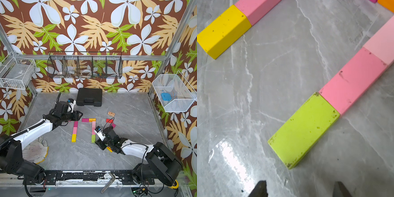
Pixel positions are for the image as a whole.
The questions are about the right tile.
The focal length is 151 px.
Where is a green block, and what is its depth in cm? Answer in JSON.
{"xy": [303, 130], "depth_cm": 12.9}
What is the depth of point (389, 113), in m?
0.137
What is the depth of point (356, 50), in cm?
15.9
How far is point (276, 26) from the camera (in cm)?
18.4
